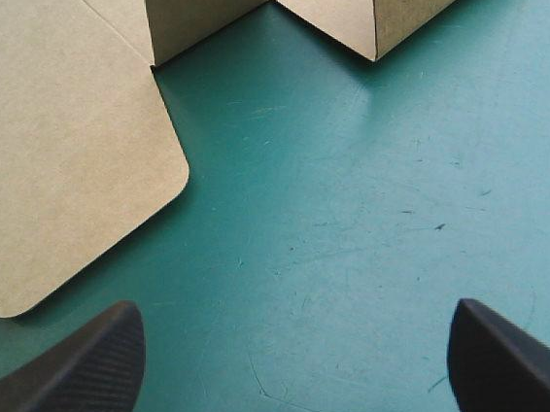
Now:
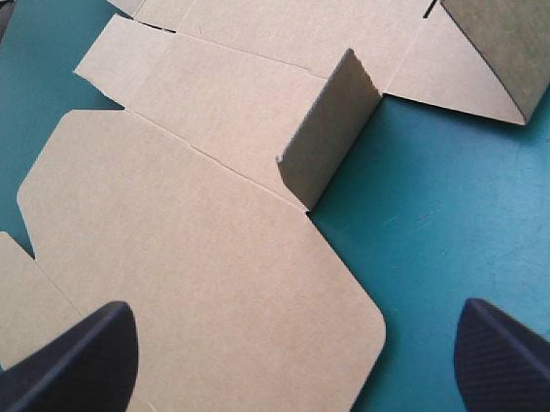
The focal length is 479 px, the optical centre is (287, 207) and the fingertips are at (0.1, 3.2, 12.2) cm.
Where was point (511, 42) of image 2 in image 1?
out of view
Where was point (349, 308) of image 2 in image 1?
[158, 157]
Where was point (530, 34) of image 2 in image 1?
out of view
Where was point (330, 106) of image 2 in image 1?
out of view
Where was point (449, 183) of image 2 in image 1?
[294, 90]
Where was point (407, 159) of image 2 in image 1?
[267, 59]
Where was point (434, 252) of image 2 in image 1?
[259, 140]
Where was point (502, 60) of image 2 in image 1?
out of view
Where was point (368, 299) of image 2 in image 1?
[181, 155]
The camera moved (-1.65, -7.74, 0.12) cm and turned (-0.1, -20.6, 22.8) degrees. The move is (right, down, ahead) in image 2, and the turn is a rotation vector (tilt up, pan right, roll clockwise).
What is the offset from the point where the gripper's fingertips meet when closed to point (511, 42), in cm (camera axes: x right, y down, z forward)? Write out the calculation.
In image 1: out of view, so can't triangulate
Depth ≈ 25.2 cm
Right of the camera ≈ 11.6 cm
Down from the camera ≈ -8.6 cm
Offset = (right, down, depth) − fingertips = (11.6, -8.6, 25.2) − (0.1, 3.2, 12.2) = (11.5, -11.8, 13.0) cm
Would closing now pinch that exact spot? no
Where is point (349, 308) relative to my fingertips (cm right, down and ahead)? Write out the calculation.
In image 1: (158, 157)
Lens distortion: small
With the camera's turn undone = (158, 157) rotated by (0.1, 20.6, -22.8) degrees = (320, 177)
Parallax in y = 177 − 308 = -131 px
Pixels from centre = 177 − 207 = -30 px
Depth = (focal length × move down − pixels from centre × move ahead) / parallax = (479 × (-7.74) − (-30) × 0.12) / (-131) = (-3707.46 − (-3.6)) / (-131) = -3703.86 / (-131) = 28.3 cm
Right of the camera = (x − centre x) × depth / focal length = (349 − 287) × 28.3 / 479 = 3.7 cm
Down from the camera = (y − centre y) × depth / focal length = (308 − 207) × 28.3 / 479 = 6.0 cm
Offset = (right, down, depth) − fingertips = (3.7, 6.0, 28.3) − (0.1, 3.2, 12.2) = (3.6, 2.8, 16.1) cm
Would closing now pinch that exact spot? no
